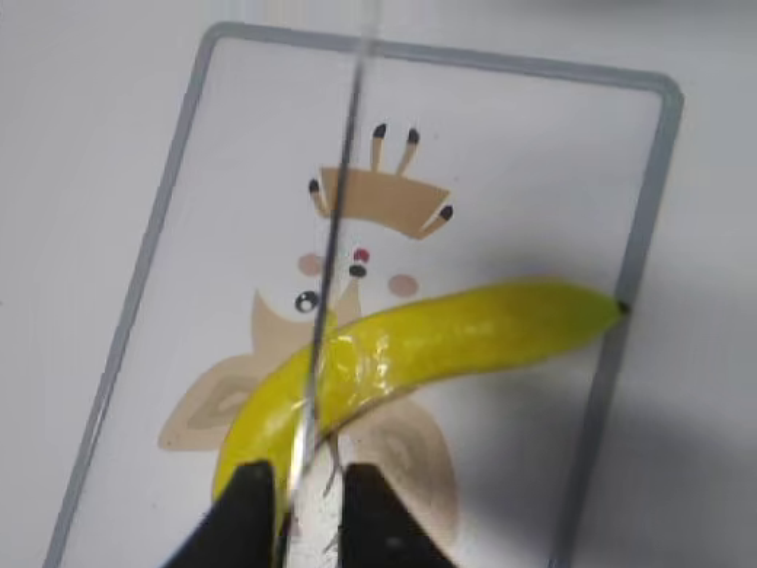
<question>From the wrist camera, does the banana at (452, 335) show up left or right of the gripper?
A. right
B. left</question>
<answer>A. right</answer>
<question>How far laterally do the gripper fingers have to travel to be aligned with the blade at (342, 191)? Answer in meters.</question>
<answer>right by 0.018 m</answer>
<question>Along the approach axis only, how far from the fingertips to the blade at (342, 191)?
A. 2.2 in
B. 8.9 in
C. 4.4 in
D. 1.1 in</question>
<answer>B. 8.9 in</answer>
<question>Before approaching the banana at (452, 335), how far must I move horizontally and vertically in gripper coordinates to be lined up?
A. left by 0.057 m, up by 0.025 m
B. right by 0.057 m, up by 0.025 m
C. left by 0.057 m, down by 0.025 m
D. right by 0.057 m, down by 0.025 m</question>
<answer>D. right by 0.057 m, down by 0.025 m</answer>
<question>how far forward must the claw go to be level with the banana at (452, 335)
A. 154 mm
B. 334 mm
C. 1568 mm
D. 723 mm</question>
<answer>A. 154 mm</answer>
